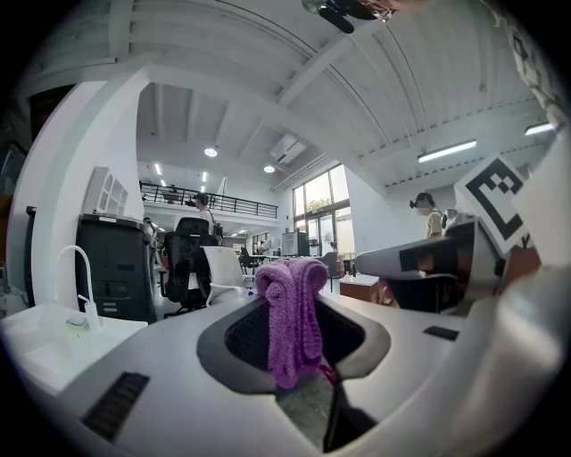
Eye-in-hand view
The distance from the camera to the point at (198, 258) is 1.12 metres.
The estimated depth of the point at (330, 128) from the camera is 1.65 metres.
The z-distance from the camera to the point at (288, 170) is 6.38 metres.
The point at (175, 278) appears at a camera distance of 0.99 metres.
The distance between the lens and the point at (243, 228) is 6.90 metres.
The camera's distance to the point at (305, 149) is greater than its distance to the point at (333, 154) by 3.56 metres.
